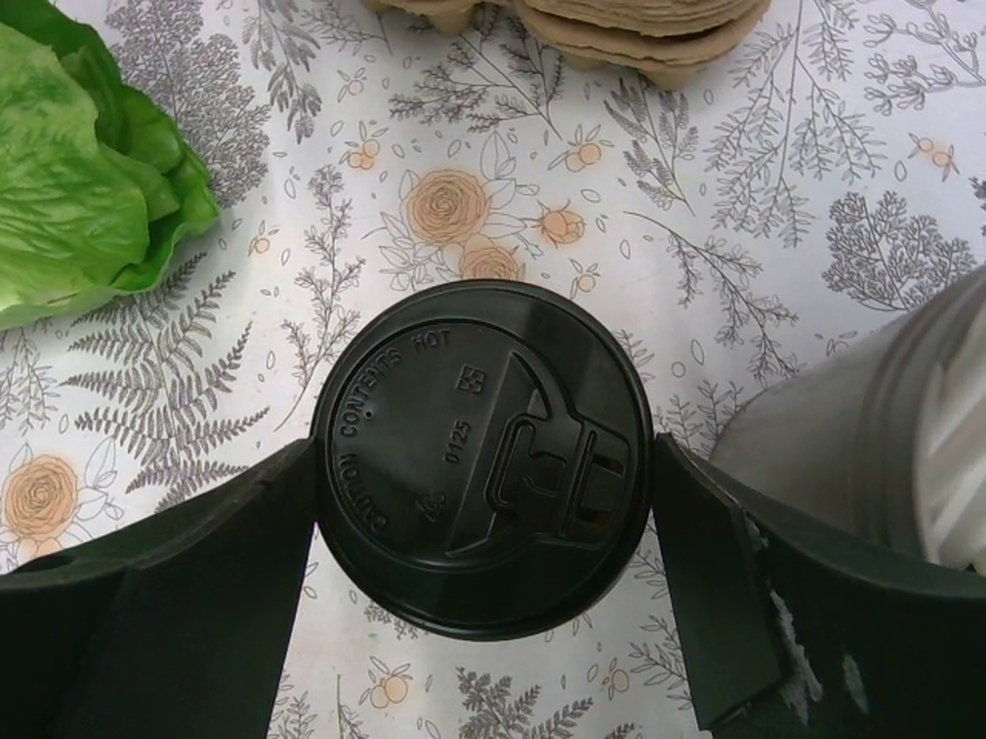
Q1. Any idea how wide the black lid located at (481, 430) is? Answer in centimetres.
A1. 7.7 centimetres

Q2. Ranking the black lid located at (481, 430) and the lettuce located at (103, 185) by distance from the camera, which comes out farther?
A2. The lettuce

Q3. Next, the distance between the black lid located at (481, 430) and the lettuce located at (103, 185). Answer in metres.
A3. 0.189 metres

